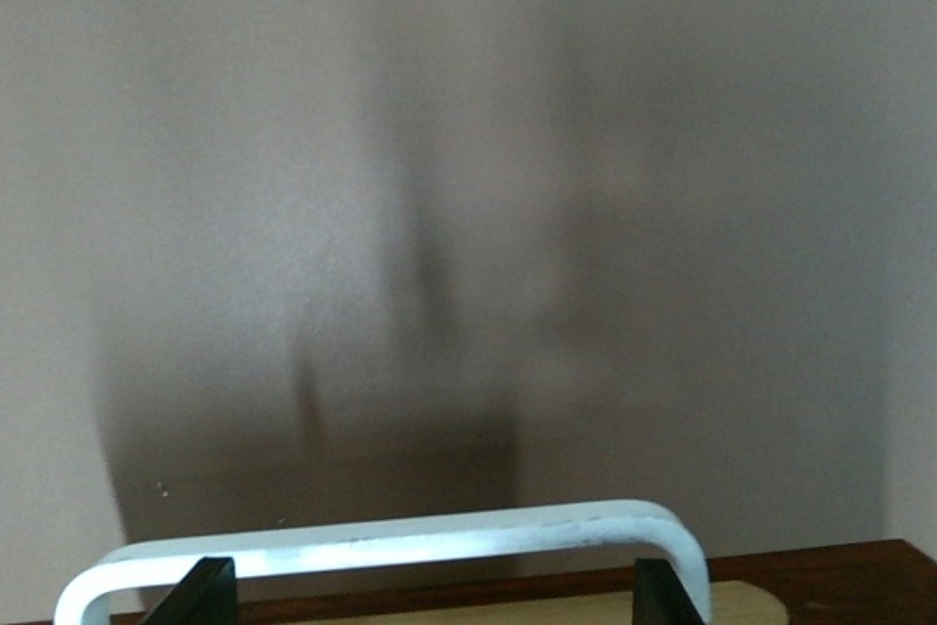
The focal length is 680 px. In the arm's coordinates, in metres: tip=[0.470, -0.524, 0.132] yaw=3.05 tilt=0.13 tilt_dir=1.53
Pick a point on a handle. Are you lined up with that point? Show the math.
Handle: pixel (626, 521)
Going straight down, the gripper lands at: (438, 559)
Error right in the image ≈ 0.048 m
Error up in the image ≈ 0.008 m
Image right, in the arm's axes = (cos(yaw), sin(yaw)) = (cos(3.05), sin(3.05)) = (-0.996, 0.091)
Image up, in the arm's axes = (-sin(yaw), cos(yaw)) = (-0.091, -0.996)
Move = error right · image right + error up · image up = 0.048 · (-0.996, 0.091) + 0.008 · (-0.091, -0.996) = (-0.049, -0.004) m
Goal = tip + move = (0.470, -0.524) + (-0.049, -0.004) = (0.421, -0.528) m
Distance to move = √((-0.049)² + (-0.004)²) = 0.049 m
Lined up (within 0.02 m)? 0.049 ≥ 0.02, so no
